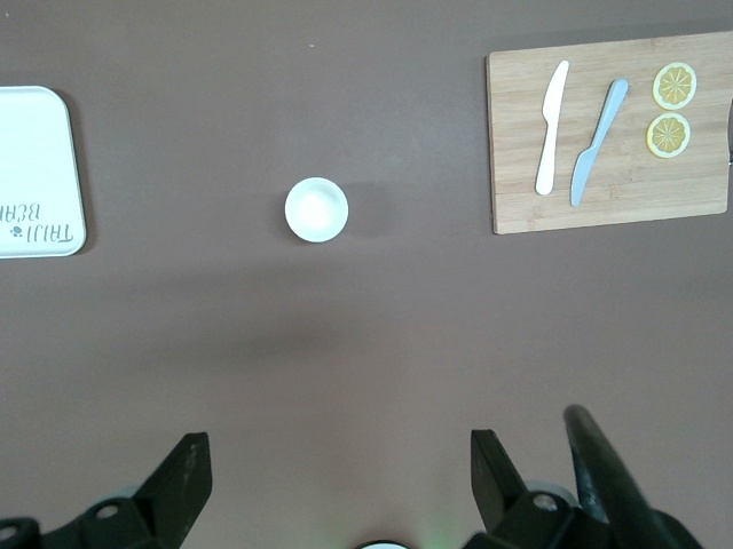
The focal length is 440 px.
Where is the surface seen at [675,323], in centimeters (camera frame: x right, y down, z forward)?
(45.9, 7.0, 65.9)

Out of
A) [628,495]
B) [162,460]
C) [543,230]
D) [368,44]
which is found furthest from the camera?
[162,460]

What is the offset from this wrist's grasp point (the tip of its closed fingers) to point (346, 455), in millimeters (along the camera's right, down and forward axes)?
(-24, 216, 515)

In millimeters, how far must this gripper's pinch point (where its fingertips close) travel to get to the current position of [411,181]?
491

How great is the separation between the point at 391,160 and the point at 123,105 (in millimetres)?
362

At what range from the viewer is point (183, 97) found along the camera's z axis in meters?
0.58

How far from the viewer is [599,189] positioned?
24.05 inches

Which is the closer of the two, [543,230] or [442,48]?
[442,48]

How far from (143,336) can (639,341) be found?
28.86 inches

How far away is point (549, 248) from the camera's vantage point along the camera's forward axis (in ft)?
2.08

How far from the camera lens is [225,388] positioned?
653 millimetres

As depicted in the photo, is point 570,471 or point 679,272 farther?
point 570,471

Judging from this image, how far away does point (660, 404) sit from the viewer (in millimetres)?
682

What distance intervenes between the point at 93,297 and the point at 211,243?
188 mm

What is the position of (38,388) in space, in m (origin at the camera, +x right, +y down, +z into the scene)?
(-0.485, 0.164, 0.643)

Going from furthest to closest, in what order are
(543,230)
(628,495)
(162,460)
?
(162,460) → (543,230) → (628,495)

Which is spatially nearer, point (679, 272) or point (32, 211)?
point (32, 211)

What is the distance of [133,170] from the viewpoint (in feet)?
1.95

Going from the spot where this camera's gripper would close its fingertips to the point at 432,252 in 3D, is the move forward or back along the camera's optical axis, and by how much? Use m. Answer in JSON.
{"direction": "forward", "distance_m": 0.465}

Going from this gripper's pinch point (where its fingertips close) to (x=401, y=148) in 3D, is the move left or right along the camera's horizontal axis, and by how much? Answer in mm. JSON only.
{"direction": "right", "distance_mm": 55}

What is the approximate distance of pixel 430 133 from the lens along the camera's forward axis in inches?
23.63

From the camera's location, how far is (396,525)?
70.3 centimetres

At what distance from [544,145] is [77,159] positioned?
63.0 centimetres

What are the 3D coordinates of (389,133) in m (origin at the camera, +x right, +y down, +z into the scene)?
(0.028, -0.194, 0.598)

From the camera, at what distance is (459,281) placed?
637mm

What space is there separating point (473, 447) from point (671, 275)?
25.37 inches

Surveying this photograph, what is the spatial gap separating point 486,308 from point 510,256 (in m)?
0.08
